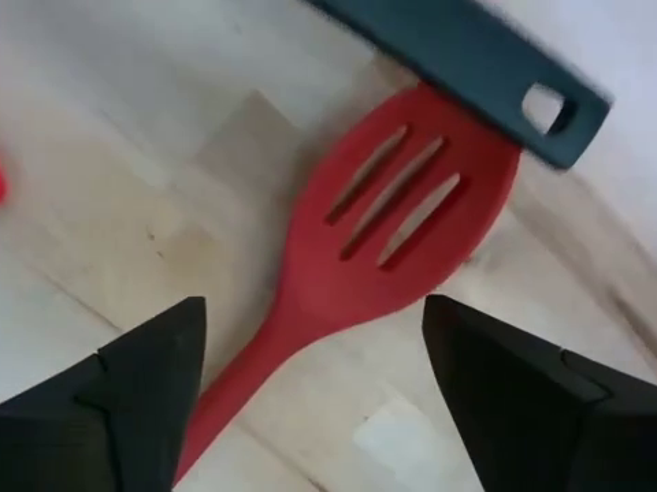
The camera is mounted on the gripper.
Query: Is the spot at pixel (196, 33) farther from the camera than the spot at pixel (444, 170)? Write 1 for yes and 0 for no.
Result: 0
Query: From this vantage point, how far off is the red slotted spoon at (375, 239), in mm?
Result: 148
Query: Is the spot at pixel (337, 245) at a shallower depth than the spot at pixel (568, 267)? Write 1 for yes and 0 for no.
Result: 1
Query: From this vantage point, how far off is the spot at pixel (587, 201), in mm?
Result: 164
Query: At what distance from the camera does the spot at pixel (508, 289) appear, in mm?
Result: 167
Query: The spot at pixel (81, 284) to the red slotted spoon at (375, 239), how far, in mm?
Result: 97
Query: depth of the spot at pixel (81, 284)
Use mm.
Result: 136
